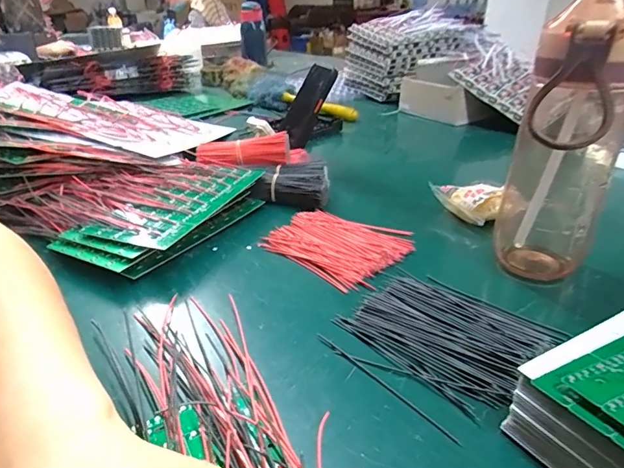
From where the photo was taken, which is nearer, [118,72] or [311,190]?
[311,190]

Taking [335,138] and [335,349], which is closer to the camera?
[335,349]

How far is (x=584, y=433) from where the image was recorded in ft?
0.710

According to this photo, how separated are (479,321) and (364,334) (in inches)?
3.29

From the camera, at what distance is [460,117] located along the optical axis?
0.850 m

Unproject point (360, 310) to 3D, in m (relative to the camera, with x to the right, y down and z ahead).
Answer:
(0.037, 0.060, 0.341)

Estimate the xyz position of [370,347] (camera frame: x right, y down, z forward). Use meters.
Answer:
(0.041, 0.081, 0.311)

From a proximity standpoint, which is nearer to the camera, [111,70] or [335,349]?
[335,349]

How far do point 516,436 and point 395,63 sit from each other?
88.6cm

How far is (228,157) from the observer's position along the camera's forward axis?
556 millimetres

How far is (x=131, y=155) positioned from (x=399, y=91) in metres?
0.634

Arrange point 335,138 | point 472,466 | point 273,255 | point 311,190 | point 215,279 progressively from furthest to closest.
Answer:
point 335,138 → point 311,190 → point 273,255 → point 215,279 → point 472,466

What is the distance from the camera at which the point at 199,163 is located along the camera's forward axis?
545 mm

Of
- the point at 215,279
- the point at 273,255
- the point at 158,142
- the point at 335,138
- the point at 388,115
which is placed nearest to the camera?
the point at 215,279

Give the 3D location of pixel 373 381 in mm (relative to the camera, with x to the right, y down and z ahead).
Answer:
(40, 96, 284)

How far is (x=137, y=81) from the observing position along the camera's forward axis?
42.90 inches

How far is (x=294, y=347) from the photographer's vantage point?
0.310 meters

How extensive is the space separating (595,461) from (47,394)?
0.835 feet

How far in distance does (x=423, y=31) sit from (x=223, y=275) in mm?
868

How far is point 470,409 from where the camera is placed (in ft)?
0.862

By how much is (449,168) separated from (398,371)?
68.4cm

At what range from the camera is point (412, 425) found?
0.254 meters

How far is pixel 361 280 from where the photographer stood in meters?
0.385
